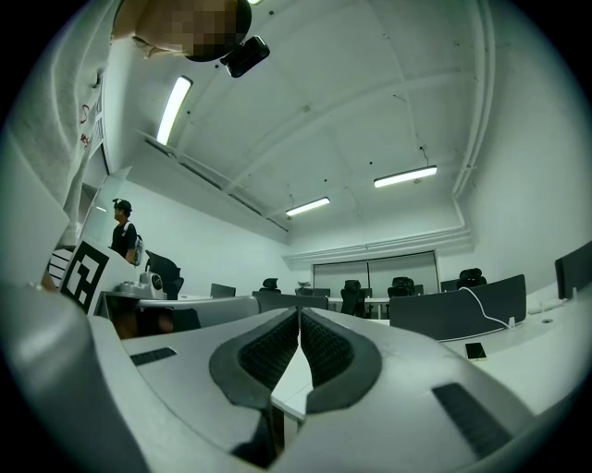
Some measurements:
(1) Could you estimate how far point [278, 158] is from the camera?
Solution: 271.5cm.
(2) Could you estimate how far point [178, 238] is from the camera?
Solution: 239.0cm.
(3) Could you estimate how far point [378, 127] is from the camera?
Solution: 181.1cm.
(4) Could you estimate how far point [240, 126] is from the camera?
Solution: 200.5cm.
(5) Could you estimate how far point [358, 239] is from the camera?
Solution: 379.2cm.
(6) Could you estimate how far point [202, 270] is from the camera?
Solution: 267.9cm.
